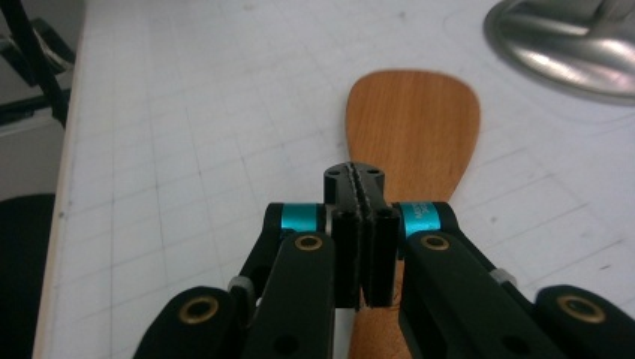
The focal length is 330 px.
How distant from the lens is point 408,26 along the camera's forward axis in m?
0.257

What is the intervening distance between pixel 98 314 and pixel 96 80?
18.4cm

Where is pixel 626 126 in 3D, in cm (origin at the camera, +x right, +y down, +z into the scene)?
(17.1, -2.9, 17.9)

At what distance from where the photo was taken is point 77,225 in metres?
0.165

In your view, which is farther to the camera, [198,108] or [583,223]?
[198,108]

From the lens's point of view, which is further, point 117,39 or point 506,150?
point 117,39

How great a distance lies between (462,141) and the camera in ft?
0.562

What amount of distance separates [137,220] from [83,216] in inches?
1.22

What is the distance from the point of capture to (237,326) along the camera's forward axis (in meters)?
0.054

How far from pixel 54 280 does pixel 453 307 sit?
6.84 inches

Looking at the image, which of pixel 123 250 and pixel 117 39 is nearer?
pixel 123 250

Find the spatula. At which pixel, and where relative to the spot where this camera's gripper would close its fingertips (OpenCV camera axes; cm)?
(412, 124), offset (4.4, -3.7, 6.9)

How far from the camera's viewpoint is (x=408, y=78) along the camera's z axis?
20.3cm

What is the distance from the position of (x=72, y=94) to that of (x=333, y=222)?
0.825 feet

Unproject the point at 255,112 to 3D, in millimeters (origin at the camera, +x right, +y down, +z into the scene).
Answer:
(-39, -42, 207)

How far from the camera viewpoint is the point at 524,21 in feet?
0.792

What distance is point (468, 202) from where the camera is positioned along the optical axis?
0.157 metres

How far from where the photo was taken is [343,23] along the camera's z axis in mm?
267
